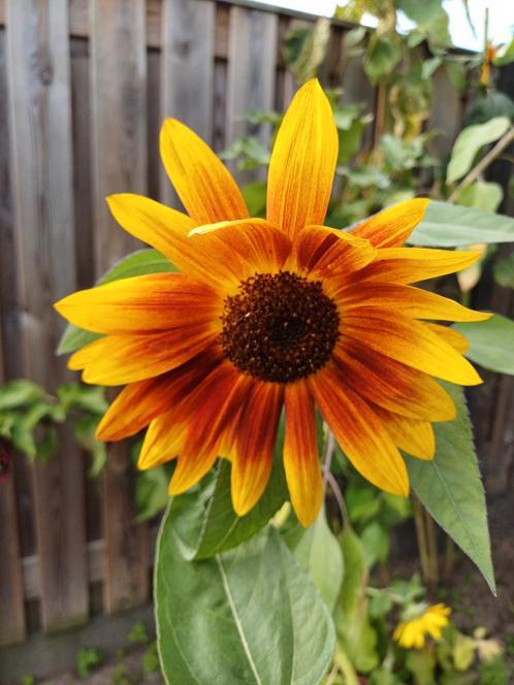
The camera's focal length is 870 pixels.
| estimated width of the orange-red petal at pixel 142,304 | 19 mm |
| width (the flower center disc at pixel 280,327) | 43 mm |
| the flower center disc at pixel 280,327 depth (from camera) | 346 mm |
